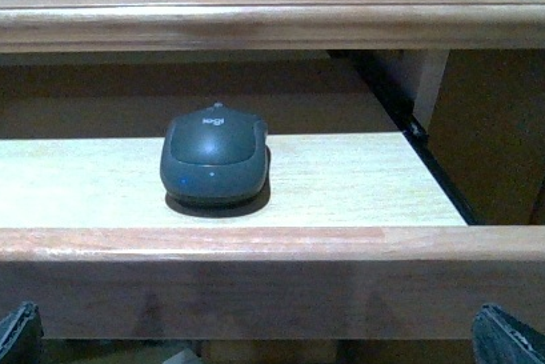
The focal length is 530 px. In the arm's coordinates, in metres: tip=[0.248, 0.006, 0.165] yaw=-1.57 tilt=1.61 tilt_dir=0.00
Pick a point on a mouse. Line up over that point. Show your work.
Mouse: pixel (213, 166)
Going straight down, the gripper lands: below the image
Offset right in the image ≈ -0.008 m
Offset up in the image ≈ 0.158 m
Image right, in the arm's axes = (cos(yaw), sin(yaw)) = (cos(-1.57), sin(-1.57)) = (0.001, -1.000)
Image up, in the arm's axes = (-sin(yaw), cos(yaw)) = (1.000, 0.001)
Move = offset right · image right + offset up · image up = -0.008 · (0.001, -1.000) + 0.158 · (1.000, 0.001) = (0.158, 0.008) m
New position = tip + move = (0.248, 0.006) + (0.158, 0.008) = (0.406, 0.014) m
Length of the move = √(0.158² + 0.008²) = 0.158 m
Lined up before moving (within 0.02 m)? 0.158 ≥ 0.02, so no
